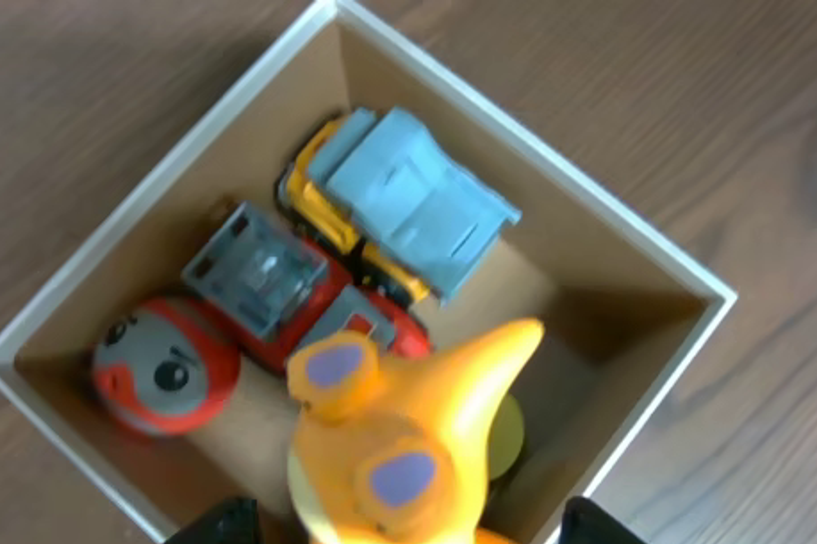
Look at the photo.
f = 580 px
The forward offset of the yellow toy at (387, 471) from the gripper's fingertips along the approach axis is 4.8 cm.
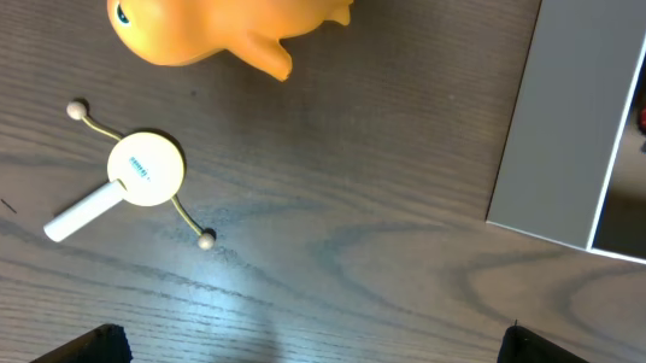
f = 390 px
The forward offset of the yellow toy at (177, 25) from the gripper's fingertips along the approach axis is 16.1 cm.
